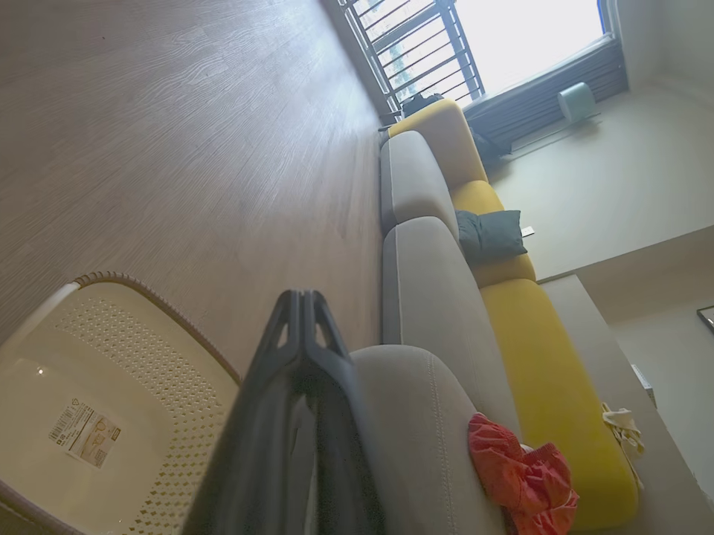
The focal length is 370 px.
I'd like the distance from the camera to the spot at pixel <318, 190>. Report lengths in cm. No need to be exact.
141
If I drew a straight line from the spot at pixel <575, 21> to the spot at pixel <318, 190>, how long would it be, in cm? No need to be exact.
309
Depth-wise, the spot at pixel <647, 319> or the spot at pixel <683, 411>: which comes first?
spot at pixel <683, 411>
Depth reading at the spot at pixel <585, 221>, in cm? No need to be exact.
244
Can you tell me which is farther away, the spot at pixel <343, 315> or the spot at pixel <575, 21>?
spot at pixel <575, 21>
Depth to the spot at pixel <367, 120>, please. Report lengths in cm. No need to be exact.
281
